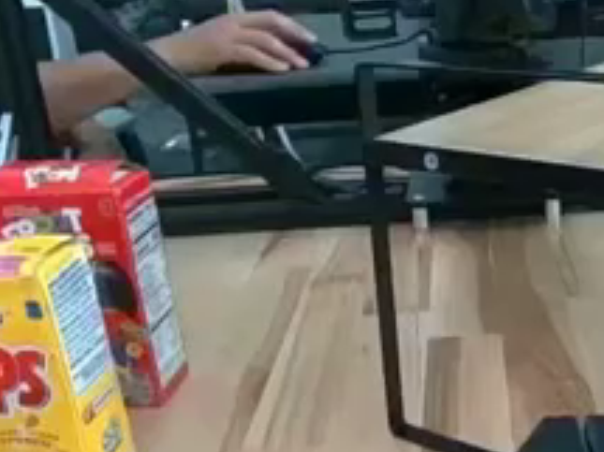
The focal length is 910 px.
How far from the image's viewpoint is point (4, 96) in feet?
2.524

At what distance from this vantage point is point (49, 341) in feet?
1.225

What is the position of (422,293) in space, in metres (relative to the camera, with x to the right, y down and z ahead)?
(0.082, 0.045, 0.611)

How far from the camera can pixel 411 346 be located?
534 millimetres

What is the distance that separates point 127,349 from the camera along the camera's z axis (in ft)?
1.648

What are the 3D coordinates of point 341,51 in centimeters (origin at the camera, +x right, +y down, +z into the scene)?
(5.4, -21.4, 116.4)

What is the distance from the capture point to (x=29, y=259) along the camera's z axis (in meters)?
0.376

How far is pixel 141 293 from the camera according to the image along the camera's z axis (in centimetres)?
49.4

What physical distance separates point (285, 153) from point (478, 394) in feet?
1.134

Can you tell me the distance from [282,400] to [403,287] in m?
0.155

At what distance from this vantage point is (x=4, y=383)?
382 millimetres

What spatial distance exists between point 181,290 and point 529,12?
0.308 metres

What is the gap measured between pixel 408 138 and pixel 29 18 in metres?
0.490

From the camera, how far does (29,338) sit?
0.374m

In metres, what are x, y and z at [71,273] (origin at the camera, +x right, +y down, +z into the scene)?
(-0.088, 0.020, 0.388)

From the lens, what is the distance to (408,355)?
52.6 cm

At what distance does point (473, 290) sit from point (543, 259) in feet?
0.240
